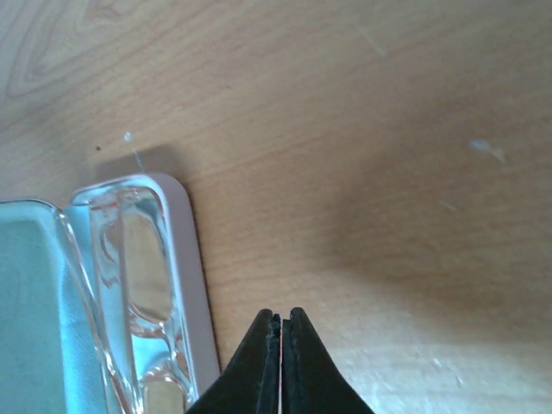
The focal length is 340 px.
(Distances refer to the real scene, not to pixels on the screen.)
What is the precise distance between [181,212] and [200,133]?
0.032m

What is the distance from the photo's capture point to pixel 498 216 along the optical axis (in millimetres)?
86

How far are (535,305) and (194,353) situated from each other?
0.375 feet

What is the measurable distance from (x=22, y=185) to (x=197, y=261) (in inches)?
6.00

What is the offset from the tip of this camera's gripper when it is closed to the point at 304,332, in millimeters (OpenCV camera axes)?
(5, -4, -19)

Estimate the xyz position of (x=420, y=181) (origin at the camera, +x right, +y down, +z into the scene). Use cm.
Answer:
(4.1, -0.7, 9.5)

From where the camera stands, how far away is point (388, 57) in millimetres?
95

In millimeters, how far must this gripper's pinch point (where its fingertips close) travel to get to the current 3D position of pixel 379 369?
39

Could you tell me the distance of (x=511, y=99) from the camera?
0.082 m

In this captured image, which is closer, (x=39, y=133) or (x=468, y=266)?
(x=468, y=266)

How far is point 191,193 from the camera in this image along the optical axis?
140 millimetres

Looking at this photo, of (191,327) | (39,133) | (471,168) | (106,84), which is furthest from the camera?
(39,133)

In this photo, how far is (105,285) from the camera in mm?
129

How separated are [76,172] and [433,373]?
187 mm

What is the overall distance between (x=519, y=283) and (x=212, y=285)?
4.12 inches

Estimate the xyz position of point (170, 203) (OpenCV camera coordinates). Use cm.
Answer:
(-4.1, -0.1, 13.2)

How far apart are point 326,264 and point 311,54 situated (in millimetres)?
68

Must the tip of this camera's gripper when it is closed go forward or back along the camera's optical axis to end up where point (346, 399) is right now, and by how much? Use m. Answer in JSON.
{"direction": "back", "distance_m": 0.042}

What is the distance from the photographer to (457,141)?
89 mm

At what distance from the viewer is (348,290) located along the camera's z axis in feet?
0.360

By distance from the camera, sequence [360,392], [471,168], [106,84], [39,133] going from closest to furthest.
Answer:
[471,168] → [360,392] → [106,84] → [39,133]

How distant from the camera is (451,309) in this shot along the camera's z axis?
9.5cm

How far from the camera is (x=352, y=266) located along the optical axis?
108 millimetres

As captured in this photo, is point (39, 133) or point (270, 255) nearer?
point (270, 255)

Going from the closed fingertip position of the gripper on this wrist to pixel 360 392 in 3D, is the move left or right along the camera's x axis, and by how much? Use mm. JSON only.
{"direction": "right", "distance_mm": 27}

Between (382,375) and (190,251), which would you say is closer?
(382,375)

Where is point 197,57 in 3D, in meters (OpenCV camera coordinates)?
(-0.030, -0.057, 0.130)
